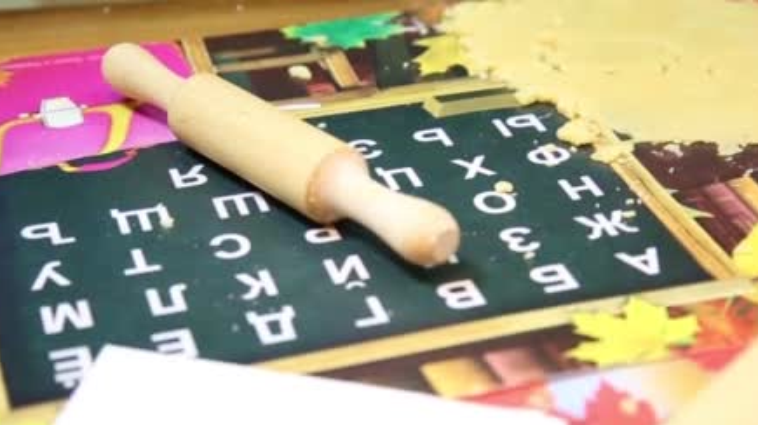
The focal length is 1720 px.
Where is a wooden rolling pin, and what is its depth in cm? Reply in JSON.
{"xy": [284, 155], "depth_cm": 78.6}
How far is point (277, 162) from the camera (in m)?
0.788
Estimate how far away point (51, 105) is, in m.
0.885
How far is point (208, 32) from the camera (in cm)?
96.9
